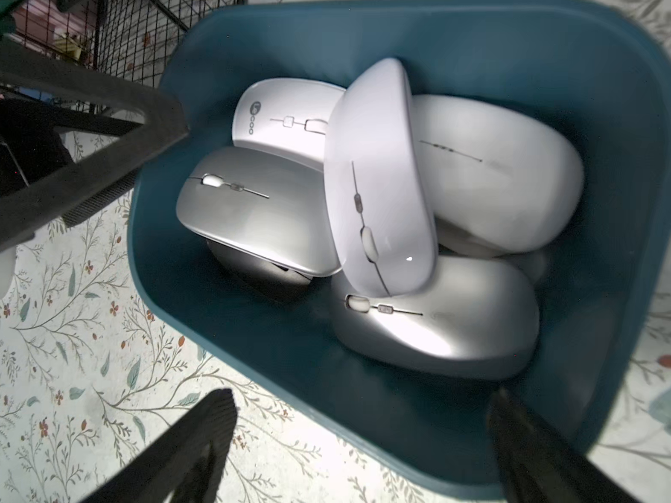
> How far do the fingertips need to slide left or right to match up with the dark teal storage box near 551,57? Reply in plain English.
Roughly 2.8 in right.
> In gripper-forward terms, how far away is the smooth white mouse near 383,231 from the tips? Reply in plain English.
Looks like 2.2 in.
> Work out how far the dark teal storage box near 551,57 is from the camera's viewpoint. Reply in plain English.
4.3 in from the camera.
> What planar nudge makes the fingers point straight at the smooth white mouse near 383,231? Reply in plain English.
Approximately 0.3 in right and 1.3 in up.
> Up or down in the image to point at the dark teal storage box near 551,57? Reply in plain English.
Up, in the camera frame.
